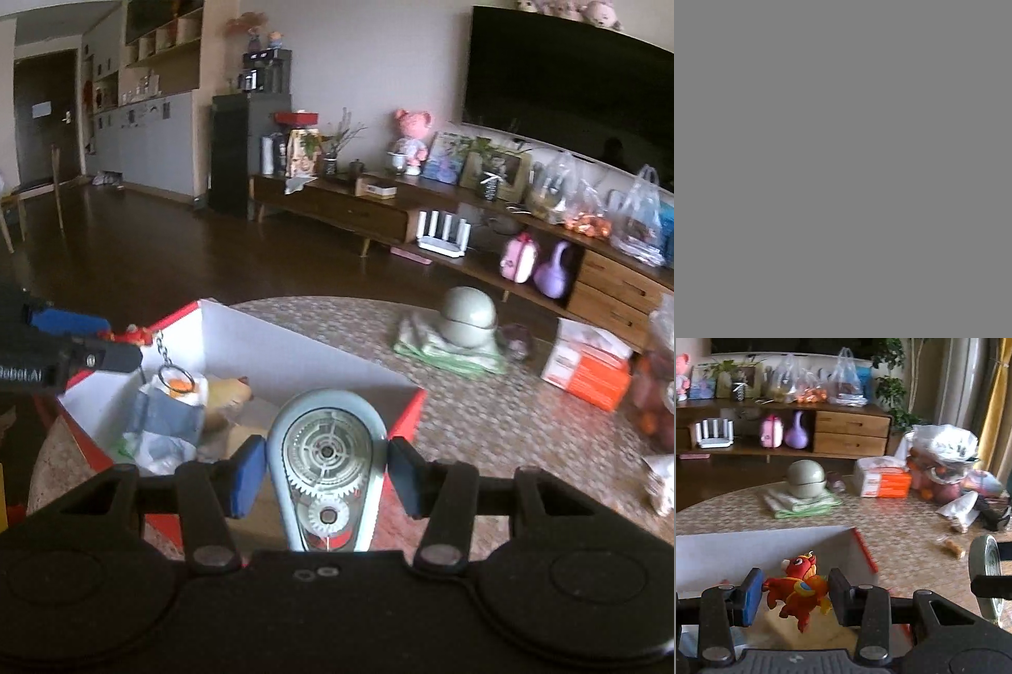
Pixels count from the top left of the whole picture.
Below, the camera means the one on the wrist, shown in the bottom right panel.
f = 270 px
**What's the depth to the red dragon keychain at pixel [798, 590]?
A: 13.7 cm
B: 21.6 cm**
A: 13.7 cm

**What's the depth to the spot at pixel [1001, 549]?
A: 63.2 cm
B: 13.2 cm
C: 22.3 cm
D: 37.5 cm**
C: 22.3 cm

**What's the depth to the spot at pixel [732, 431]?
A: 176.6 cm
B: 294.6 cm
C: 491.5 cm**
A: 176.6 cm

**What's the depth to the red box at pixel [864, 551]?
A: 35.1 cm
B: 64.9 cm**
A: 35.1 cm

**What's the depth to the worktop at pixel [906, 523]?
A: 14.2 cm
B: 29.9 cm
C: 63.1 cm
D: 132.9 cm**
C: 63.1 cm

